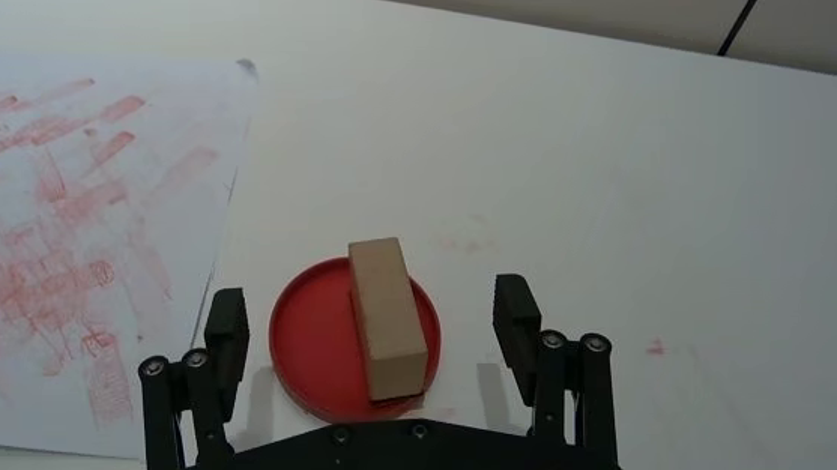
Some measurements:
| the stamp physical width | 2.0 cm |
| the stamp camera range | 19.5 cm |
| physical length of the stamp | 5.5 cm |
